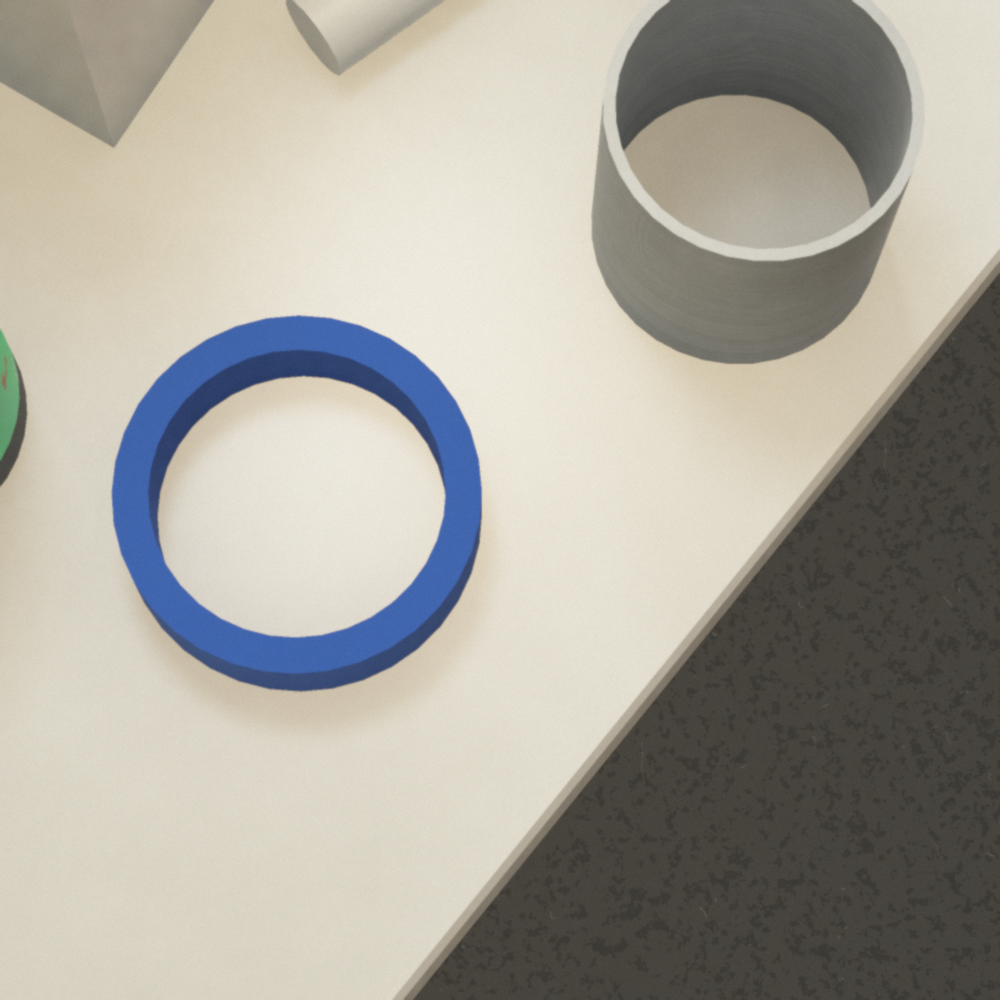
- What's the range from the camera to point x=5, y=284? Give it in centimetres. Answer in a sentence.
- Relative to the camera, point x=5, y=284 sits at a depth of 81.0 cm.
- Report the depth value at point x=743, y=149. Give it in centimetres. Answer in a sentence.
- From the look of it, point x=743, y=149 is 81.7 cm from the camera.
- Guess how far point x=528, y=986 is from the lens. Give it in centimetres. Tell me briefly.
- Point x=528, y=986 lies at roughly 144.9 cm from the camera.
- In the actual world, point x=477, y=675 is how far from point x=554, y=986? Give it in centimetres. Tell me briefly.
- The straight-line distance between point x=477, y=675 and point x=554, y=986 is 69.2 cm.
